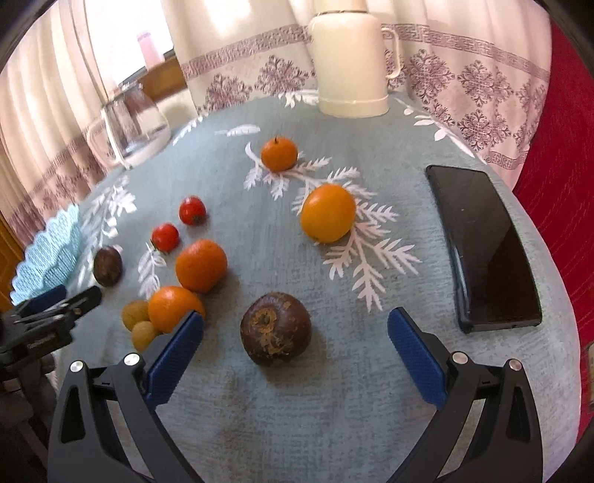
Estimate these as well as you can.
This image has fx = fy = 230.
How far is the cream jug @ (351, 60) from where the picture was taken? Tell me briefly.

About 244 millimetres.

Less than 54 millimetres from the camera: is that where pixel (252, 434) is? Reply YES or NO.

NO.

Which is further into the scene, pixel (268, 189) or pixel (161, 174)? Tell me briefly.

Probably pixel (161, 174).

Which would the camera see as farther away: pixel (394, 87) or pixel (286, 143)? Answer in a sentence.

The farther one is pixel (394, 87).

